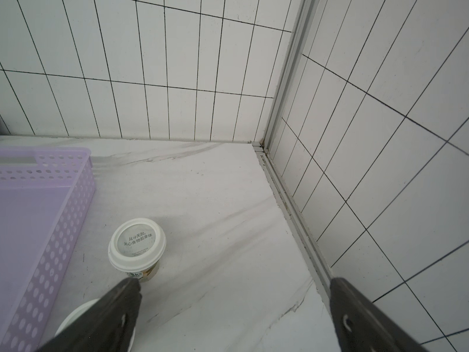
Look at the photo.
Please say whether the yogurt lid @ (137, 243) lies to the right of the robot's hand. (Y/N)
N
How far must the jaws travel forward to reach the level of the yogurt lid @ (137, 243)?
That'd be 14.5 centimeters.
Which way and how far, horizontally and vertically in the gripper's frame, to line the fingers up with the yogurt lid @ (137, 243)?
The gripper should go 13.8 centimeters left and 11.6 centimeters down.
